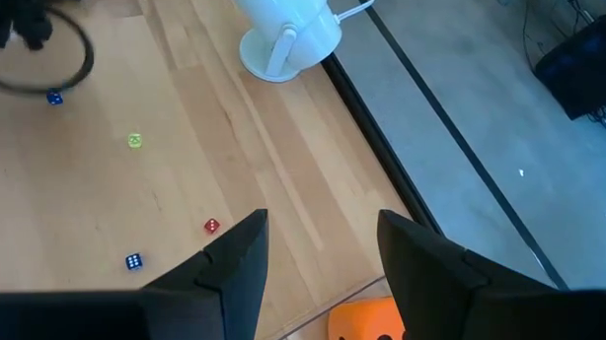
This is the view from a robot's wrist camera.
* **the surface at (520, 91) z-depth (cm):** 224.5
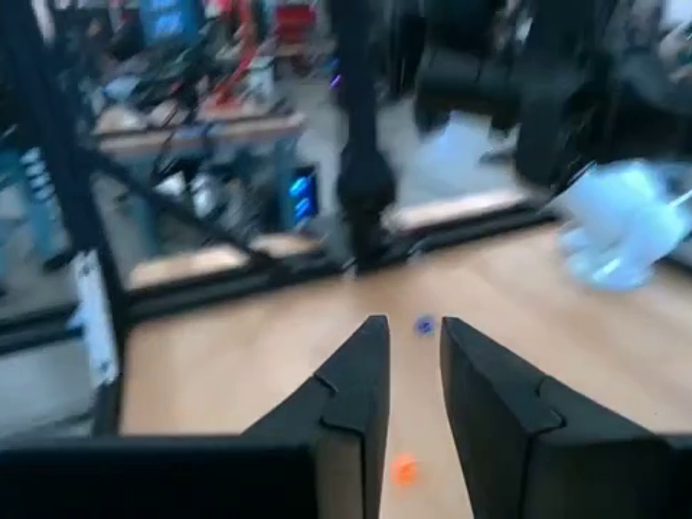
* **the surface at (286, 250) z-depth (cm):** 76.3
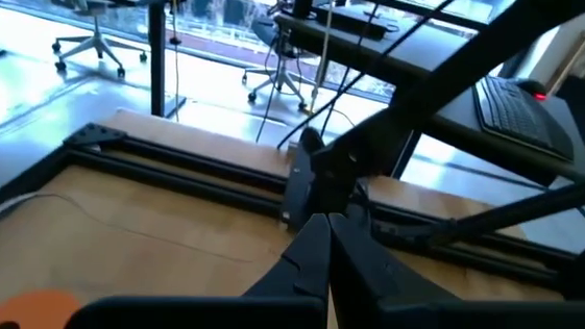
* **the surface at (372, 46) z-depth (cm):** 75.5
